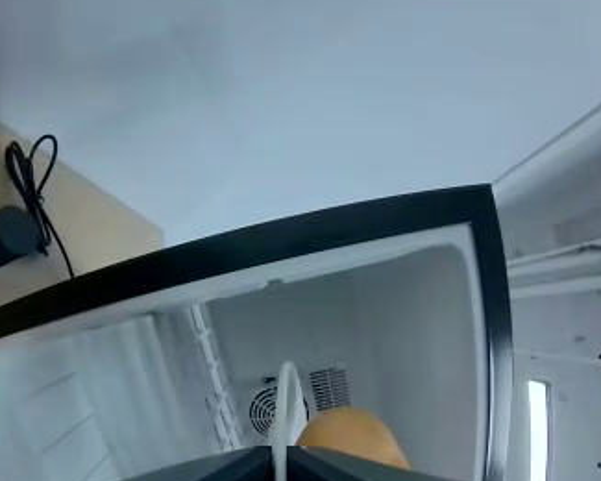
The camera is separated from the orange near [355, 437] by 105 mm.
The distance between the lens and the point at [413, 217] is 151 mm.
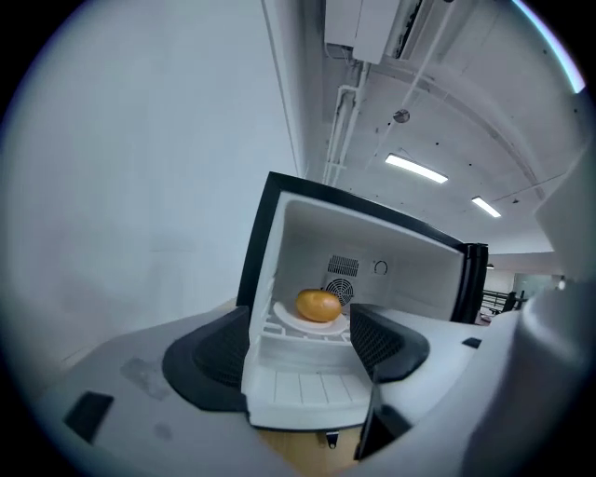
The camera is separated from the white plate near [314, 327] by 224 mm.
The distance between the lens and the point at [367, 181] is 3378 mm.
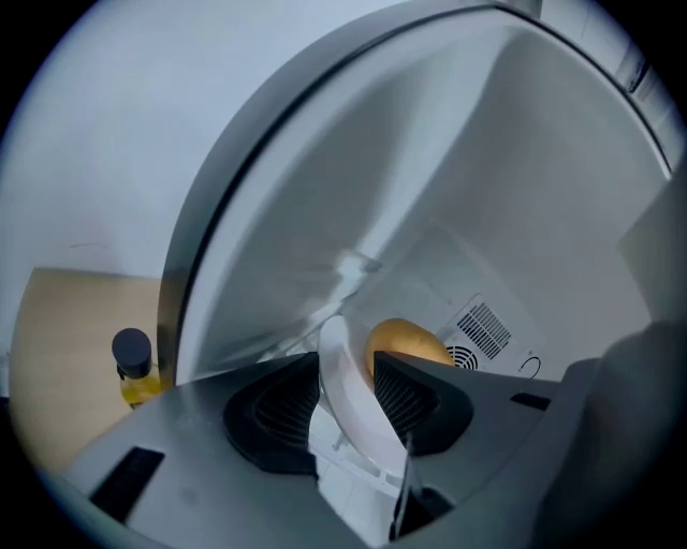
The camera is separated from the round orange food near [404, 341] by 107 mm.
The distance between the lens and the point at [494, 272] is 166 mm.
